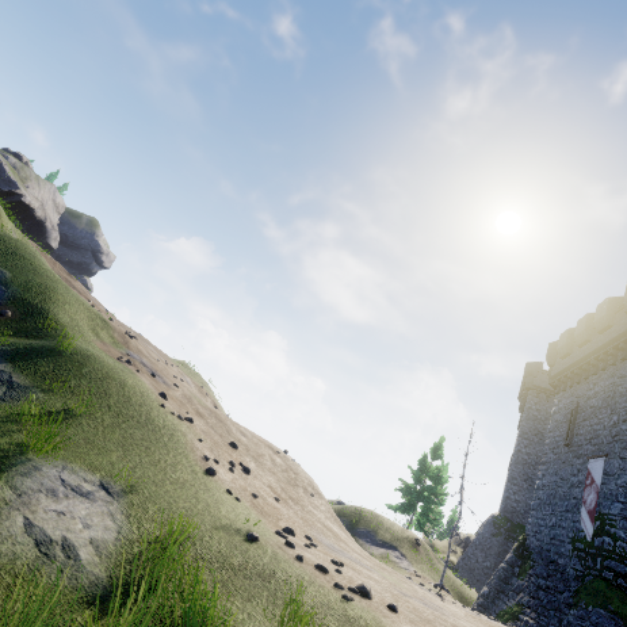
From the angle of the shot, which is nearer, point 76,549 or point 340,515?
point 76,549

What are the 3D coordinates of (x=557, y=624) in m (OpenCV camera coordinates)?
(10.32, 13.08, 19.16)

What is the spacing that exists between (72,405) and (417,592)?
10.7 metres

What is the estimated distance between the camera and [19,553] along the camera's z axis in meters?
5.44

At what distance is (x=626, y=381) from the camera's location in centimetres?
2150

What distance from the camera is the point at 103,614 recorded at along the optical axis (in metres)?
5.17

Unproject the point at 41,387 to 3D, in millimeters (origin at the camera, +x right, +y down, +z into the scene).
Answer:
(-6118, 1634, 10006)

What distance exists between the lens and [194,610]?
18.2 feet

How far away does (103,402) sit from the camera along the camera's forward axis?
10832 mm

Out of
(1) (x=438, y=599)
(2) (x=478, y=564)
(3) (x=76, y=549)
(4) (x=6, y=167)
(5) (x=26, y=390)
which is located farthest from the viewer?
(4) (x=6, y=167)

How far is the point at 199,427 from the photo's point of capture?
14291mm

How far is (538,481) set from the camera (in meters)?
28.0

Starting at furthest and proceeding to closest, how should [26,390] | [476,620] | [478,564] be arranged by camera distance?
[478,564], [476,620], [26,390]

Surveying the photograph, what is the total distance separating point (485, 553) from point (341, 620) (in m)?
44.0

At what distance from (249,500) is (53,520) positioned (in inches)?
222

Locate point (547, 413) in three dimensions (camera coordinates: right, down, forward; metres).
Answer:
(25.87, 10.88, 48.30)

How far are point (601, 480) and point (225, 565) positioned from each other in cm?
2050

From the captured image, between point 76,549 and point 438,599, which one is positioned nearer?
point 76,549

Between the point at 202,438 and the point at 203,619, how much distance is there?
25.5ft

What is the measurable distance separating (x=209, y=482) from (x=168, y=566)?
4.08m

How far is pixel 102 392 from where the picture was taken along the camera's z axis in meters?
11.2

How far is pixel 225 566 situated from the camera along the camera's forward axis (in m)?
7.09

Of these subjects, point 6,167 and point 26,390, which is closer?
point 26,390
